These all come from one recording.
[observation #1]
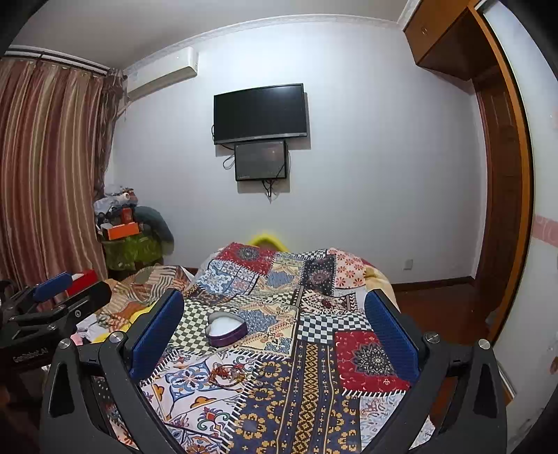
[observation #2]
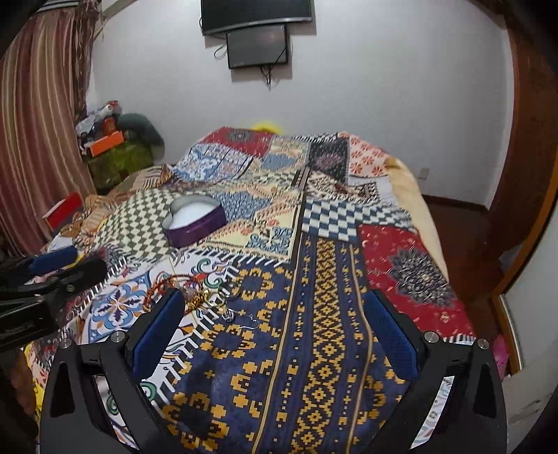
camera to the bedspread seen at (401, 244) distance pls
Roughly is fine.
The depth of the bedspread seen at (401, 244) is 1 foot.
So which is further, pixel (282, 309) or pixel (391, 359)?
Depth comparison of pixel (282, 309) and pixel (391, 359): the farther is pixel (282, 309).
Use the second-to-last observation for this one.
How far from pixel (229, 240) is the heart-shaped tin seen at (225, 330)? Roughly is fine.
The distance of the heart-shaped tin seen at (225, 330) from pixel (229, 240) is about 5 feet.
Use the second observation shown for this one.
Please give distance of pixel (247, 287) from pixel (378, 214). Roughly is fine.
Pixel (247, 287) and pixel (378, 214) sit about 1 foot from each other.
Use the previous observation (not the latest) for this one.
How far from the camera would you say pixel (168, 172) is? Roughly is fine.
Pixel (168, 172) sits 6 feet from the camera.
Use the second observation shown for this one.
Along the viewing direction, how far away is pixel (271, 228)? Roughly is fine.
The distance from the camera to pixel (271, 228) is 1 foot.
